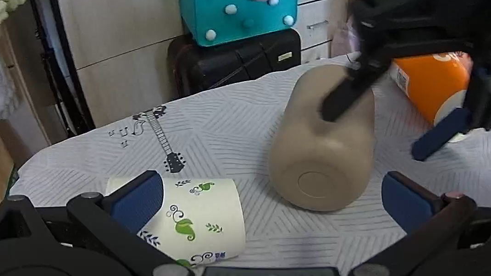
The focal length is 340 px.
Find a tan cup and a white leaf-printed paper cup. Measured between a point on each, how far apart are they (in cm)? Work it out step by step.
Tan cup: at (322, 162), depth: about 20.9 cm
White leaf-printed paper cup: at (196, 226), depth: about 17.9 cm
Gap across the image: about 8.0 cm
Depth gap = 20.9 - 17.9 = 3.0 cm
Straight-line distance = sqrt(gap across the image^2 + depth gap^2) = sqrt(8.0^2 + 3.0^2) = 8.5 cm
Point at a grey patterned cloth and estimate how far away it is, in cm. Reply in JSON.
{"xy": [219, 132], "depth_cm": 31.7}
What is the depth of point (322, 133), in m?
0.214
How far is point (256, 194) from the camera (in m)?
0.257
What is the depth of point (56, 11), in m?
0.541
